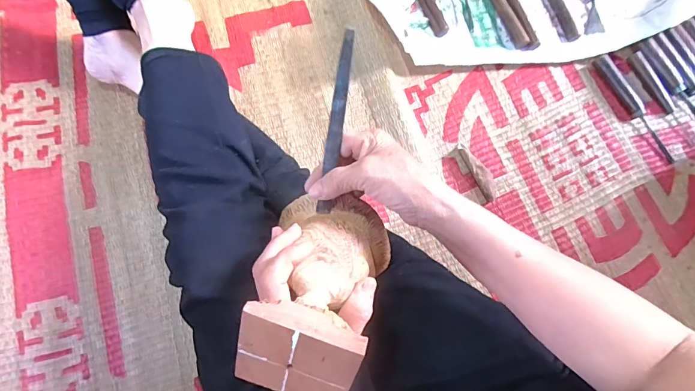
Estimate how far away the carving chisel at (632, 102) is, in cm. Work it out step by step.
Endpoints: (597, 58), (674, 161)
Real size: about 19.5 cm
Apparent size = sqrt((674 - 597)^2 + (161 - 58)^2) = 129 px
Focal length: about 390 px
Depth = focal length * real size / apparent size = 390 * 19.5 / 129 = 59.0 cm
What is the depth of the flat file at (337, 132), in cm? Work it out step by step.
Endpoints: (350, 29), (323, 213)
Real size: about 16.7 cm
Apparent size = sqrt((350 - 323)^2 + (213 - 29)^2) = 186 px
Depth = focal length * real size / apparent size = 390 * 16.7 / 186 = 35.0 cm
